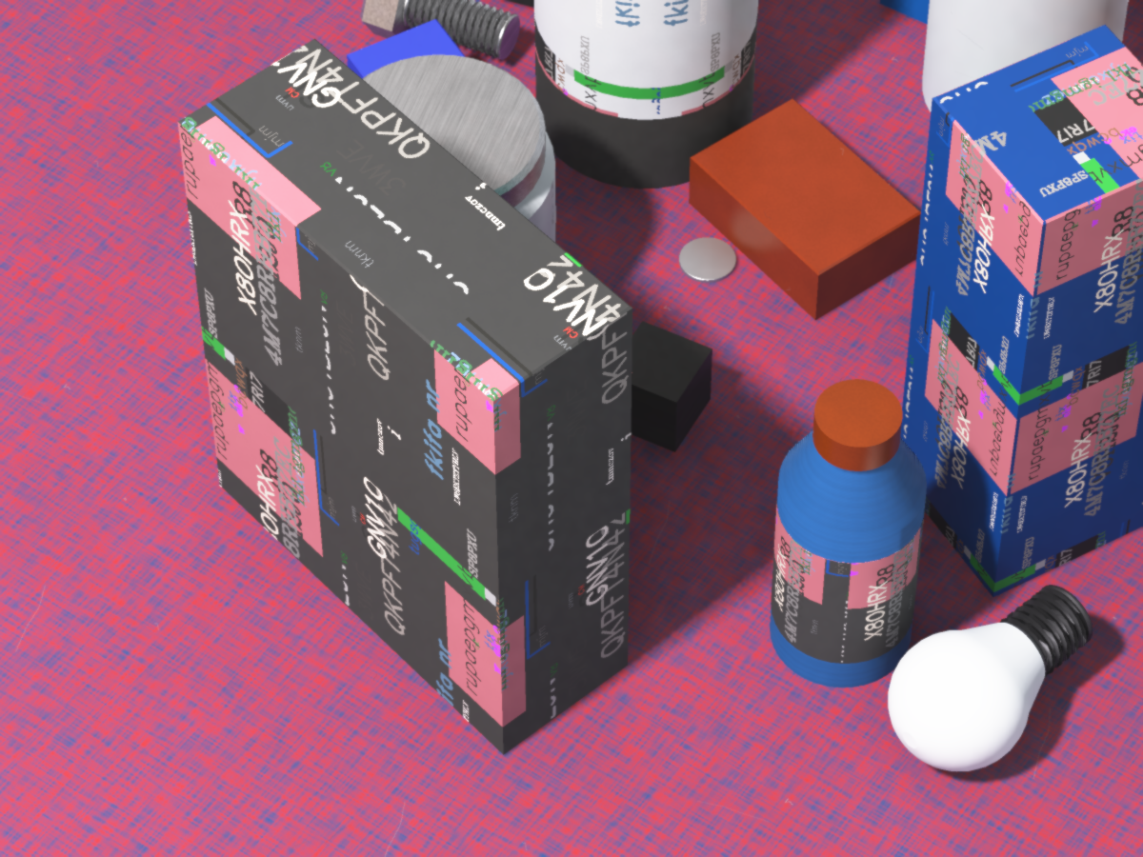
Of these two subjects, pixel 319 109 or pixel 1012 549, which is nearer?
pixel 319 109

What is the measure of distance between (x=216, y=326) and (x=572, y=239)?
20.8cm

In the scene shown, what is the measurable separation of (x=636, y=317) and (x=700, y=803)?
227mm

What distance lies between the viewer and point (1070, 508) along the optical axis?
1.434 meters

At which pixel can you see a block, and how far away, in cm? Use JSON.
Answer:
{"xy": [668, 385], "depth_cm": 147.8}

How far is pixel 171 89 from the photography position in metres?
1.617

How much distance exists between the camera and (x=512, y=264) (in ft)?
4.235

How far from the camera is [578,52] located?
5.033 ft

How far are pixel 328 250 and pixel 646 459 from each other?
23.7cm

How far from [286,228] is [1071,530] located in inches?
12.80

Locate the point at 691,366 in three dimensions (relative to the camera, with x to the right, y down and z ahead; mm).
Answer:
(45, -23, 1484)

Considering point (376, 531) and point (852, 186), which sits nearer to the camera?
point (376, 531)

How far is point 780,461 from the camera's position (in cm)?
149.3

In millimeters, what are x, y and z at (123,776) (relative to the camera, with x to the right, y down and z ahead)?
(-159, 123, 1403)

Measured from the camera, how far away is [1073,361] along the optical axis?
53.70 inches

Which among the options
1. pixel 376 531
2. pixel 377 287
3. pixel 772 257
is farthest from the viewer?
pixel 772 257

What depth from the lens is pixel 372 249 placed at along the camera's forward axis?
129.5 cm

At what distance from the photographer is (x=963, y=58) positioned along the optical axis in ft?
5.129
